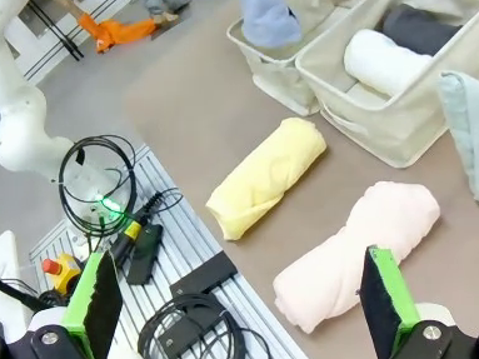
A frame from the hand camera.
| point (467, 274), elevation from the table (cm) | 0.0 |
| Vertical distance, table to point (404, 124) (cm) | 9.1 |
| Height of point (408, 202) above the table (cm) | 6.6 |
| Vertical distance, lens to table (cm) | 57.0 |
